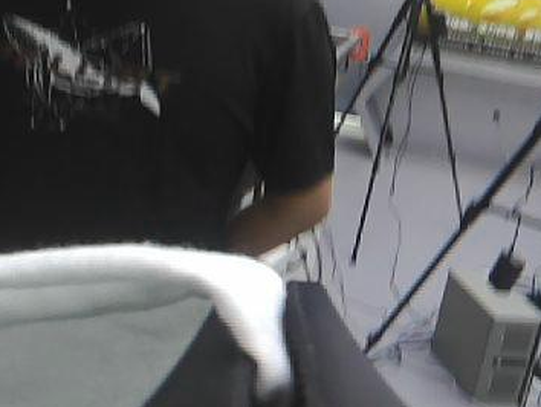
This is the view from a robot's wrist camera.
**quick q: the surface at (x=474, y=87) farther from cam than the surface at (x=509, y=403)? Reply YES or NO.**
YES.

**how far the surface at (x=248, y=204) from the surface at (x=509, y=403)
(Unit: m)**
Around 1.7 metres.

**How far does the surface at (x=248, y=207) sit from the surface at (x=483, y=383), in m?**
Around 1.6 metres.

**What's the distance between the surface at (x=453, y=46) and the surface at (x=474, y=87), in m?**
Around 0.3 metres.

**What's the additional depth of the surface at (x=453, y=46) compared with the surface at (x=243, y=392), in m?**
Around 5.0 metres.

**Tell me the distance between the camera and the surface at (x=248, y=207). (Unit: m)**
Around 0.8 metres.

